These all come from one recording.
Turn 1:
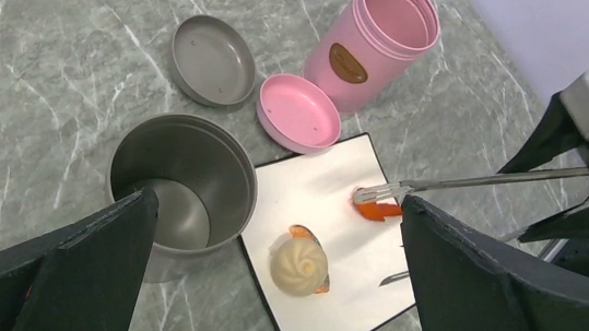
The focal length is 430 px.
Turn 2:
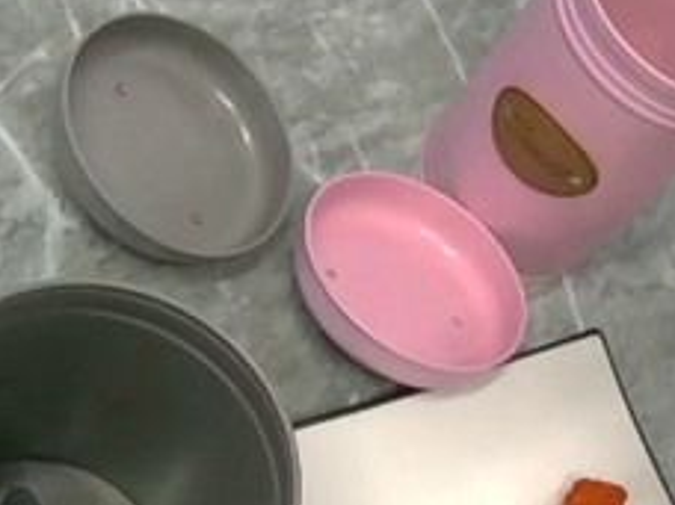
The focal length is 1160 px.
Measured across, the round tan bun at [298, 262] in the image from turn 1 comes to 2 inches.
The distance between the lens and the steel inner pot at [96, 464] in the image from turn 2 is 17 inches.
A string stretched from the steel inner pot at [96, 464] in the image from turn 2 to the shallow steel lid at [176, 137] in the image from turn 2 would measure 7 inches.
